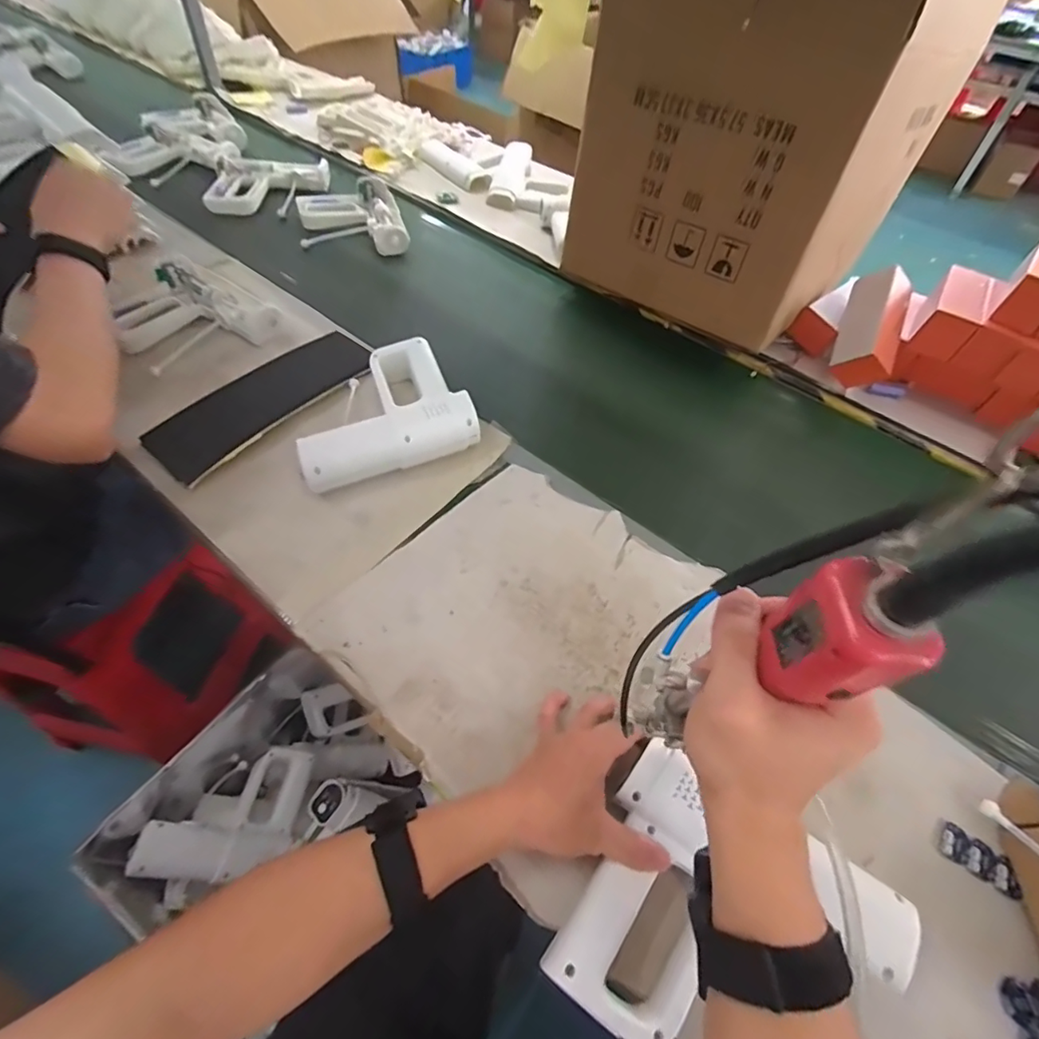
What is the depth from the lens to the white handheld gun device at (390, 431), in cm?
65.5
